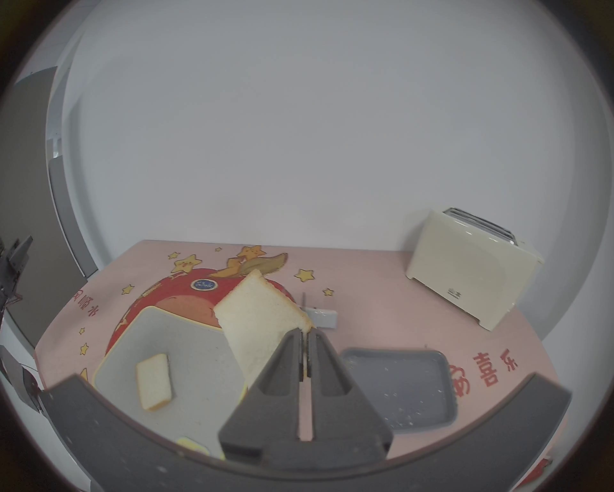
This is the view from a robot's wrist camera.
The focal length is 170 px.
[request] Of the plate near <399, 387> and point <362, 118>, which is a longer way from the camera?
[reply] point <362, 118>
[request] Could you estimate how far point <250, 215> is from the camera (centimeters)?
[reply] 42.0 centimeters
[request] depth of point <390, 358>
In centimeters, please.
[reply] 19.0 centimeters
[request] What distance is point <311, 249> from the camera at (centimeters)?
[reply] 44.5 centimeters
